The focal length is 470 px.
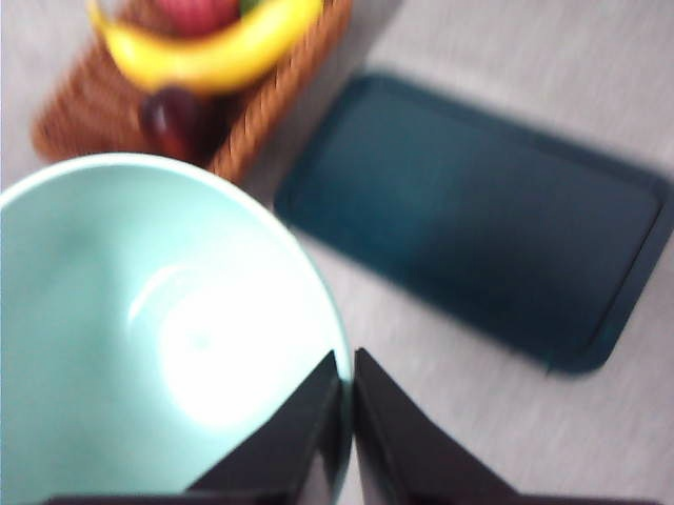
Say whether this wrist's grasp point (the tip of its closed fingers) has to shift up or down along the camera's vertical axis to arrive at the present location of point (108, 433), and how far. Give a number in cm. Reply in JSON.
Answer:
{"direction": "down", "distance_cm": 3.2}

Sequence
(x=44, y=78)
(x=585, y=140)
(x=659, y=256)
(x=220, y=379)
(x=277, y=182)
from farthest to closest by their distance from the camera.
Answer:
(x=44, y=78) > (x=277, y=182) > (x=585, y=140) > (x=659, y=256) > (x=220, y=379)

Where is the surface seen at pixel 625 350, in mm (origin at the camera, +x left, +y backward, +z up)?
(-179, -306, -64)

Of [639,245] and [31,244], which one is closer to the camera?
[31,244]

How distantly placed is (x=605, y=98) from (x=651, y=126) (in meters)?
0.038

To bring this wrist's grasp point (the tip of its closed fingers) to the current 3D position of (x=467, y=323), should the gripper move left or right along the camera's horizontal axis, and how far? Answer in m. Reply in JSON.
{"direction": "right", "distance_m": 0.083}

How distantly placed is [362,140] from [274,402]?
272 mm

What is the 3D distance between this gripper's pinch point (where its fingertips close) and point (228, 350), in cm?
6.0

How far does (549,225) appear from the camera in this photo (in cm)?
33.5

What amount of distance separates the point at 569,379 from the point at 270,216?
0.268 meters

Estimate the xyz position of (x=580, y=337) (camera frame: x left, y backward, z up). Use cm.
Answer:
(-15.3, -31.1, -5.6)

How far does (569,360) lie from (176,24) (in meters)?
0.400

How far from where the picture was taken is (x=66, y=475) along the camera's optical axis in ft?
0.482

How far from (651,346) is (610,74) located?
8.00 inches

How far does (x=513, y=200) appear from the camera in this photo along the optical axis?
13.64 inches

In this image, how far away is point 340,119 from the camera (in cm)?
39.7

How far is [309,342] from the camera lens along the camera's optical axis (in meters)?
0.150

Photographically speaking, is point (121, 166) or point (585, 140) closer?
point (121, 166)

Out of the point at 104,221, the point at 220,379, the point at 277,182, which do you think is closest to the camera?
the point at 104,221

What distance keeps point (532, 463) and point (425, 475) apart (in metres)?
0.272

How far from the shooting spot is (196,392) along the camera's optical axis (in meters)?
0.167

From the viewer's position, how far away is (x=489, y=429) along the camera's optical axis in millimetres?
310

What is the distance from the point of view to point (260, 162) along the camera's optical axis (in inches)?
16.02

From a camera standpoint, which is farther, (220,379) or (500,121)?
(500,121)

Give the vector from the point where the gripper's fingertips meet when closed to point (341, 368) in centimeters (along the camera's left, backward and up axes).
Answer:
(0.2, 1.9, 0.4)

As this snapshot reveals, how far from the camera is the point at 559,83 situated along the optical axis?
0.367 meters

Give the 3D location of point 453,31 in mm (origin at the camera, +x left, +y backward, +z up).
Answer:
(-91, -402, 186)
